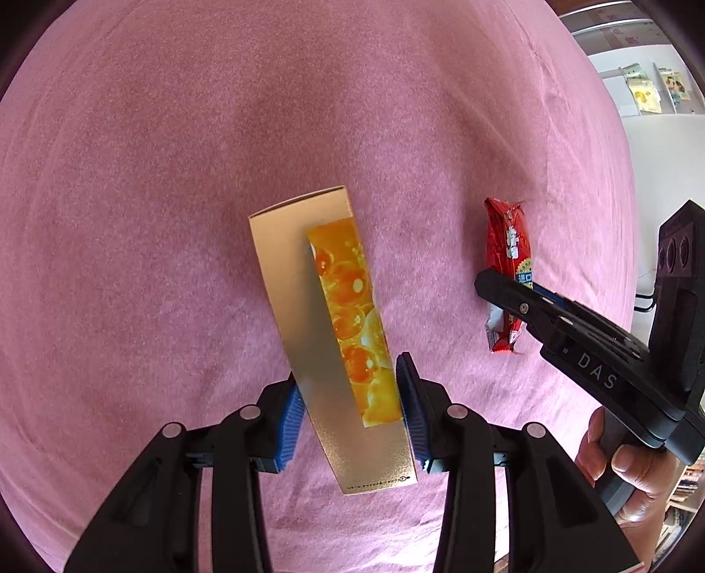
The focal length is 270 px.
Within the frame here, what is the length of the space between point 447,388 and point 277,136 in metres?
0.170

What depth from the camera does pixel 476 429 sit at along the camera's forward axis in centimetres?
6.6

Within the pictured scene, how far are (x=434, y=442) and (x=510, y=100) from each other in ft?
0.836

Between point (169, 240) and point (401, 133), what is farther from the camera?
point (401, 133)

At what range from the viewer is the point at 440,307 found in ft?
0.483

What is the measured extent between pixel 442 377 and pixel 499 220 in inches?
3.95

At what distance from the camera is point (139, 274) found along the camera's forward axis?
3.55 inches

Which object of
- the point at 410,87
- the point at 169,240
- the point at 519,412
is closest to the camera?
the point at 169,240

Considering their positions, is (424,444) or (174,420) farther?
(174,420)

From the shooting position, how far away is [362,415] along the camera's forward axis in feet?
0.284

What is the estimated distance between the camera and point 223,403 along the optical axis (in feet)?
0.364

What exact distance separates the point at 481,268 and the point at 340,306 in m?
0.117

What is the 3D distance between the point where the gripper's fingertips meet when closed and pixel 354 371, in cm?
4.9

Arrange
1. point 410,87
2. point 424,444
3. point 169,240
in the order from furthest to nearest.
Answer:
1. point 410,87
2. point 169,240
3. point 424,444

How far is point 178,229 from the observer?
9.5cm

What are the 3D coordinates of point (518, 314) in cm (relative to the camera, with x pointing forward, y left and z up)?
(12.5, -8.8, -1.1)

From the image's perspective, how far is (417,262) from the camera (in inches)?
5.40

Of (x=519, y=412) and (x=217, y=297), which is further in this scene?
(x=519, y=412)

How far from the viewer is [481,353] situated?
169 millimetres

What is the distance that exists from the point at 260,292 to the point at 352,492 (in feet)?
0.320

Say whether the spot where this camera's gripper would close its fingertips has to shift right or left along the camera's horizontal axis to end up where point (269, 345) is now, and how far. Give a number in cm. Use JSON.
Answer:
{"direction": "left", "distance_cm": 3.8}

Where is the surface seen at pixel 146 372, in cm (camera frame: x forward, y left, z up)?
(9.5, 9.7, -3.6)

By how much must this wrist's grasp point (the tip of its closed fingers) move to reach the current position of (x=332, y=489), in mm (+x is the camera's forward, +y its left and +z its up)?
(8, 14, -88)

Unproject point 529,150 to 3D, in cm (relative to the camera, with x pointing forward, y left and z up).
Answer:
(17.1, -15.0, 12.3)

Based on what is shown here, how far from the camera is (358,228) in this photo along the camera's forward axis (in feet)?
0.401

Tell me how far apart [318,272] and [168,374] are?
9.0cm

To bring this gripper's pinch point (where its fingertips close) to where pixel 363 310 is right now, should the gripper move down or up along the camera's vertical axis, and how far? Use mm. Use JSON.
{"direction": "up", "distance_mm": 30}
